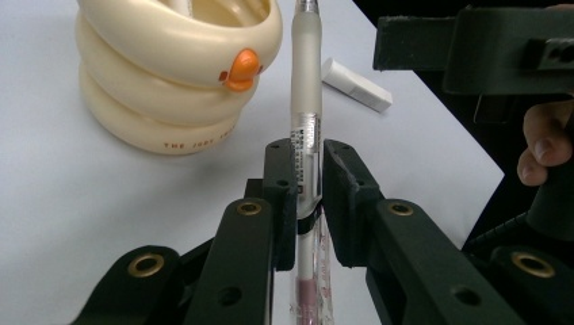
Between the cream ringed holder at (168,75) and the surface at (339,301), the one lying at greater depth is the surface at (339,301).
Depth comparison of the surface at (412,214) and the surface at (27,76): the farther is the surface at (27,76).
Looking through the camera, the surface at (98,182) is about 0.16 metres away.
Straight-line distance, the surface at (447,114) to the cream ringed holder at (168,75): 0.42 metres.
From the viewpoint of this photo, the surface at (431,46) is 0.14 metres away.
